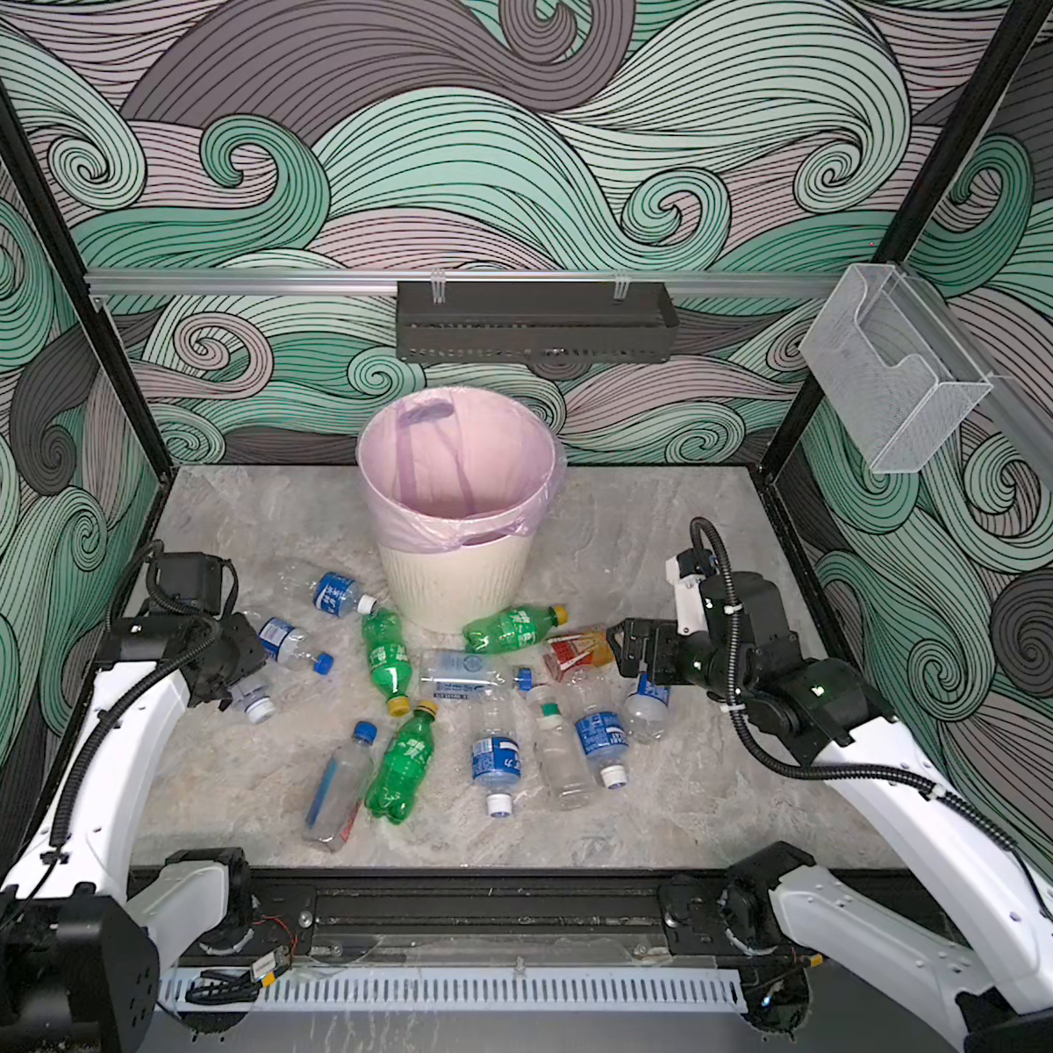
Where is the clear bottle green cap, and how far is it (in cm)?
(564, 770), 86.9 cm
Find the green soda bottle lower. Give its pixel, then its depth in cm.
(406, 762), 81.2 cm
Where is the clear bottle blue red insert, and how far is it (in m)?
(336, 800), 0.841 m
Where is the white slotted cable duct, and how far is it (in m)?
(275, 991), 0.710 m
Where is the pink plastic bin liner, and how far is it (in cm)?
(441, 469), 102.3 cm
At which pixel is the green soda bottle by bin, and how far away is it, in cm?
(515, 626), 94.6 cm
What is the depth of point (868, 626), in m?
1.005
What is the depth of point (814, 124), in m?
0.827
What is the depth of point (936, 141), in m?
0.827
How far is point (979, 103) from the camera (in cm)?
77.6
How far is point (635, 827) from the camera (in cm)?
81.9
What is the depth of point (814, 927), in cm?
59.0
